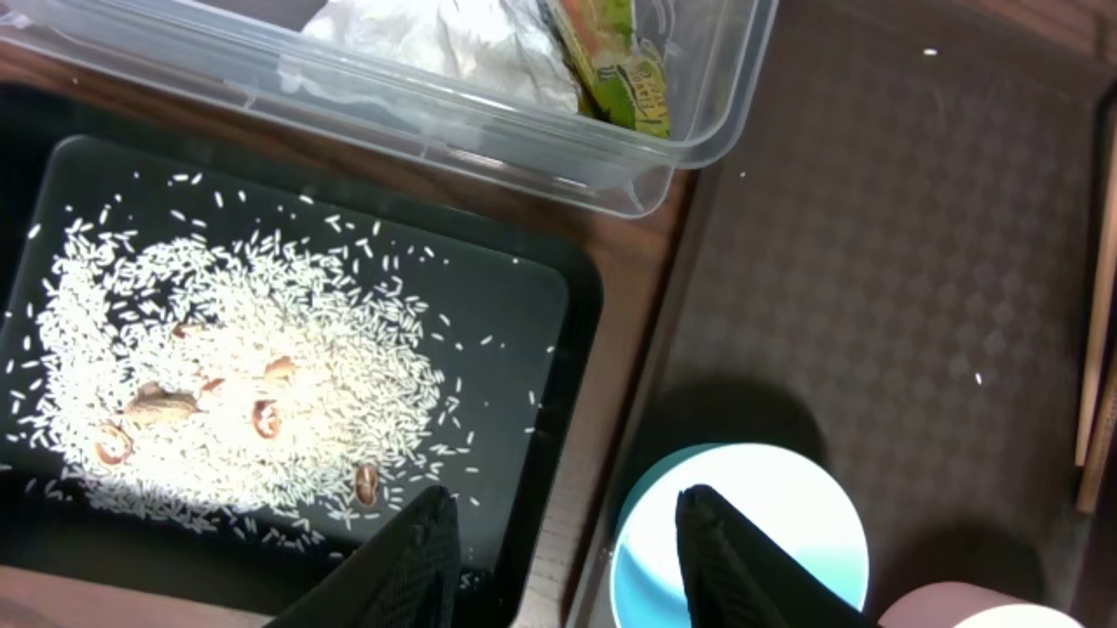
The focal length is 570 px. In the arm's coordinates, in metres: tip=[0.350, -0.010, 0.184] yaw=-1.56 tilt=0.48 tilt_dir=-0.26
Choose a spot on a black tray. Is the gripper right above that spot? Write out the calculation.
Black tray: pixel (533, 374)
Going straight down, the gripper lands at: (508, 383)
Offset right in the picture: about 0.012 m
Offset up in the picture: about 0.005 m
Picture right, in the arm's axes = (cos(yaw), sin(yaw)) = (cos(-1.56), sin(-1.56)) = (0.011, -1.000)
Picture up, in the arm's axes = (-sin(yaw), cos(yaw)) = (1.000, 0.011)
Move = offset right * picture right + offset up * picture up = 0.012 * (0.011, -1.000) + 0.005 * (1.000, 0.011) = (0.005, -0.012) m
Goal = tip + move = (0.350, -0.010) + (0.005, -0.012) = (0.355, -0.022) m
Length of the move = sqrt(0.005^2 + (-0.012)^2) = 0.013 m
Lined up (within 0.02 m)? 0.013 < 0.02, so yes
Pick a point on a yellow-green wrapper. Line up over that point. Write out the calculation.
Yellow-green wrapper: pixel (620, 72)
Going straight down, the gripper lands at: (508, 383)
Offset right in the picture: about 0.039 m
Offset up in the picture: about 0.131 m
Picture right, in the arm's axes = (cos(yaw), sin(yaw)) = (cos(-1.56), sin(-1.56)) = (0.011, -1.000)
Picture up, in the arm's axes = (-sin(yaw), cos(yaw)) = (1.000, 0.011)
Move = offset right * picture right + offset up * picture up = 0.039 * (0.011, -1.000) + 0.131 * (1.000, 0.011) = (0.131, -0.038) m
Goal = tip + move = (0.350, -0.010) + (0.131, -0.038) = (0.481, -0.048) m
Length of the move = sqrt(0.131^2 + (-0.038)^2) = 0.136 m
Lined up already (within 0.02 m)? 0.136 >= 0.02, so no
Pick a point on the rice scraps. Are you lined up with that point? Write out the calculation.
Rice scraps: pixel (229, 351)
Going straight down, the gripper lands at: (508, 383)
Offset right in the picture: about -0.133 m
Offset up in the picture: about 0.016 m
Picture right, in the arm's axes = (cos(yaw), sin(yaw)) = (cos(-1.56), sin(-1.56)) = (0.011, -1.000)
Picture up, in the arm's axes = (-sin(yaw), cos(yaw)) = (1.000, 0.011)
Move = offset right * picture right + offset up * picture up = -0.133 * (0.011, -1.000) + 0.016 * (1.000, 0.011) = (0.015, 0.133) m
Goal = tip + move = (0.350, -0.010) + (0.015, 0.133) = (0.365, 0.123) m
Length of the move = sqrt(0.015^2 + 0.133^2) = 0.134 m
Lined up (within 0.02 m)? 0.134 >= 0.02, so no
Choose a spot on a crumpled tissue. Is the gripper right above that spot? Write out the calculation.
Crumpled tissue: pixel (438, 37)
Going straight down, the gripper lands at: (508, 383)
Offset right in the picture: about -0.034 m
Offset up in the picture: about 0.161 m
Picture right, in the arm's axes = (cos(yaw), sin(yaw)) = (cos(-1.56), sin(-1.56)) = (0.011, -1.000)
Picture up, in the arm's axes = (-sin(yaw), cos(yaw)) = (1.000, 0.011)
Move = offset right * picture right + offset up * picture up = -0.034 * (0.011, -1.000) + 0.161 * (1.000, 0.011) = (0.161, 0.036) m
Goal = tip + move = (0.350, -0.010) + (0.161, 0.036) = (0.511, 0.026) m
Length of the move = sqrt(0.161^2 + 0.036^2) = 0.165 m
Lined up (within 0.02 m)? 0.165 >= 0.02, so no
